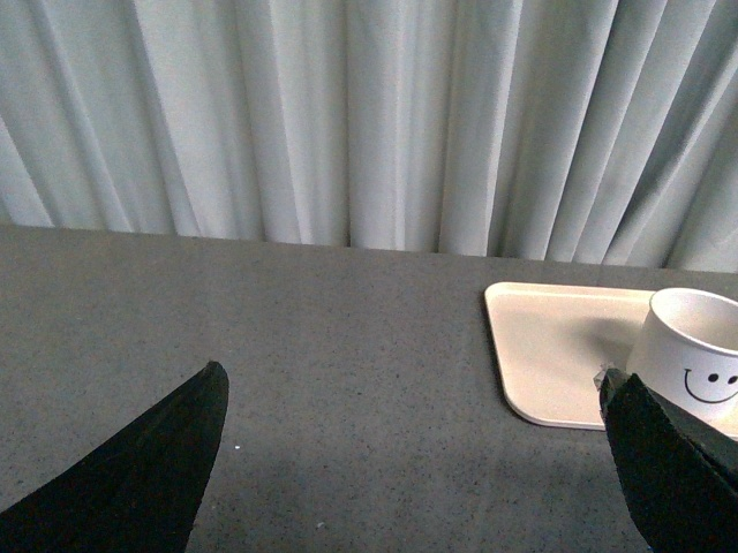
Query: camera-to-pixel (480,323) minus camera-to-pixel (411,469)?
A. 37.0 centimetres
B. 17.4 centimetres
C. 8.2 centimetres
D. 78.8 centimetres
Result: B.
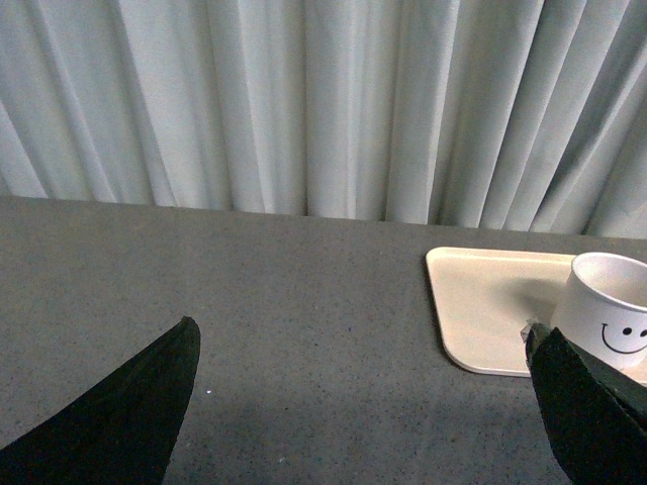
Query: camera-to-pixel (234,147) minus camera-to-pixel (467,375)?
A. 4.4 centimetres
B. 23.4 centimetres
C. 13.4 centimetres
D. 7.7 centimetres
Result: B.
